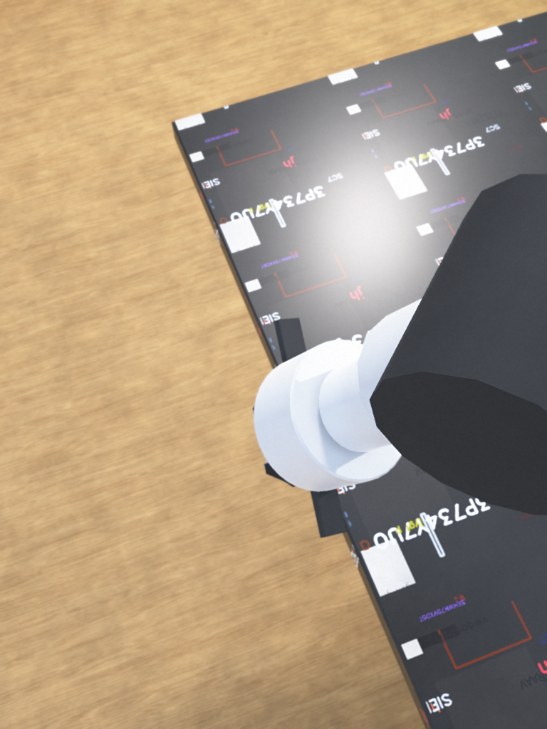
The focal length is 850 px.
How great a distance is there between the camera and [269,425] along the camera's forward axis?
0.454 meters

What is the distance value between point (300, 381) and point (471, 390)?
0.510ft

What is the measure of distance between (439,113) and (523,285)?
609mm

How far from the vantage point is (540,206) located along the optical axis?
33.0cm

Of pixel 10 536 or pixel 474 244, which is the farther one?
pixel 10 536

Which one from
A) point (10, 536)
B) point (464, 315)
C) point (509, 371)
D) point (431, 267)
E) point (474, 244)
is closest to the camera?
point (509, 371)

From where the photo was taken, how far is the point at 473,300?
12.37 inches

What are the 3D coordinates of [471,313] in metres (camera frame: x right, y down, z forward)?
(0.073, -0.019, 0.310)

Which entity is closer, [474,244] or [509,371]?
[509,371]

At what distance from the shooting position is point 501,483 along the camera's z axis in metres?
0.344

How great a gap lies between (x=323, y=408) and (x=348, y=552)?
1.053m

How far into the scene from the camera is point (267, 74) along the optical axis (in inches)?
80.31

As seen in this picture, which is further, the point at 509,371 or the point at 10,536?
the point at 10,536

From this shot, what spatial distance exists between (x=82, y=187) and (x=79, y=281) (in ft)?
0.848

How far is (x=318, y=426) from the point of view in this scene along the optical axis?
44.1cm

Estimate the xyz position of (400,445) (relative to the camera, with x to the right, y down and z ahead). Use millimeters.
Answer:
(54, 34, 361)

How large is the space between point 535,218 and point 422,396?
0.272ft

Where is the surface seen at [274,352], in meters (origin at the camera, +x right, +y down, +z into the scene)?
(0.001, -0.011, 0.734)

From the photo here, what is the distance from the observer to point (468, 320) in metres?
0.309

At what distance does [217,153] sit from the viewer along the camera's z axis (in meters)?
0.854

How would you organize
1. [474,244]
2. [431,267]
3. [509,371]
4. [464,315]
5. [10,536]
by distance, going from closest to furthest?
[509,371] → [464,315] → [474,244] → [431,267] → [10,536]

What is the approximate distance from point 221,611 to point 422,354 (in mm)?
1174

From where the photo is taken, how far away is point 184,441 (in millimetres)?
1561
